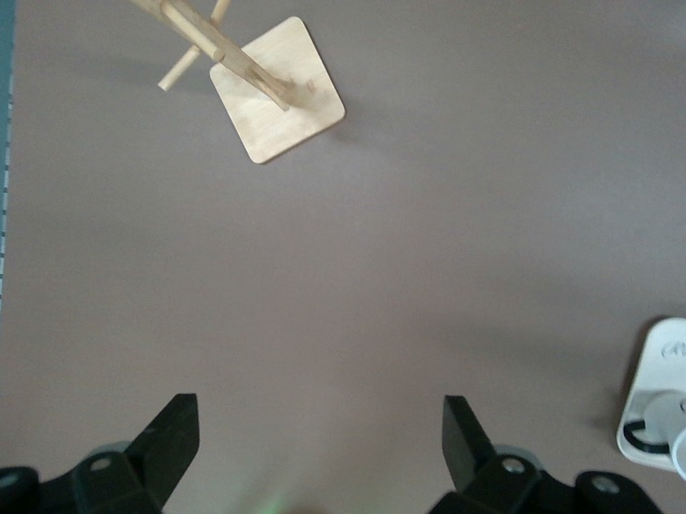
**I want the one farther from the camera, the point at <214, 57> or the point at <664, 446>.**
The point at <664, 446>.

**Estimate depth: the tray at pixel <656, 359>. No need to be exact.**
585 mm.

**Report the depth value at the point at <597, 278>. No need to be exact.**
585 mm.

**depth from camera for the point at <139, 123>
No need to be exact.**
664 mm.

